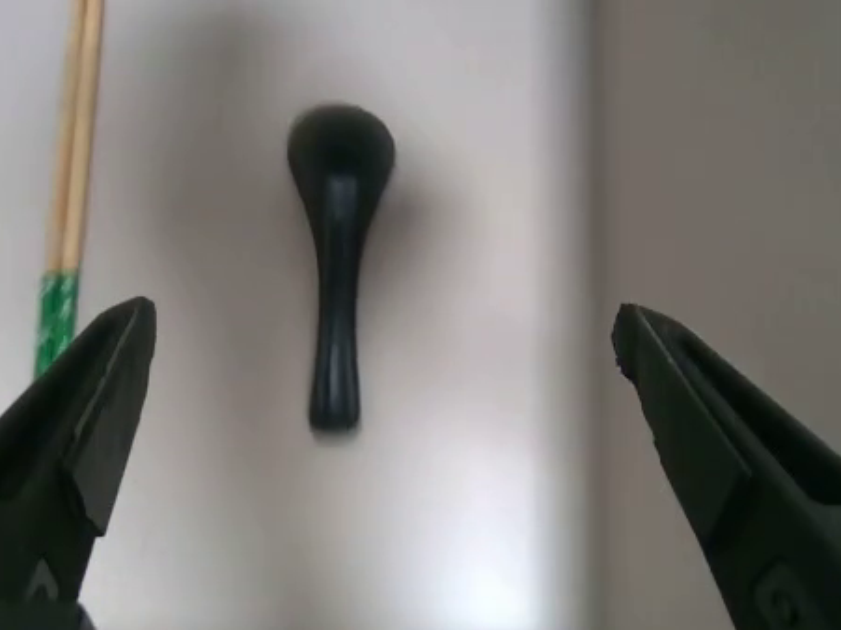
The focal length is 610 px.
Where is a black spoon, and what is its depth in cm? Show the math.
Location: (340, 140)
Endpoints: (341, 105), (341, 431)
Apparent size = 431 - 105 = 326 px
True size ≈ 15.0 cm
Depth = focal length × true size / apparent size = 610 × 15.0 / 326 = 28.1 cm
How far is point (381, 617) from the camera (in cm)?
28.0
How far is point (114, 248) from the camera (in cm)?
28.4
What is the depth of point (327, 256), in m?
0.282
